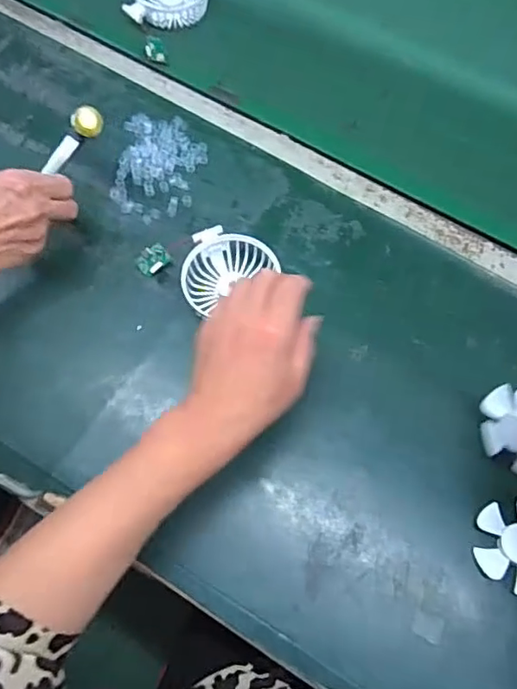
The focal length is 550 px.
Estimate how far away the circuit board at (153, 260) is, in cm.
53.9
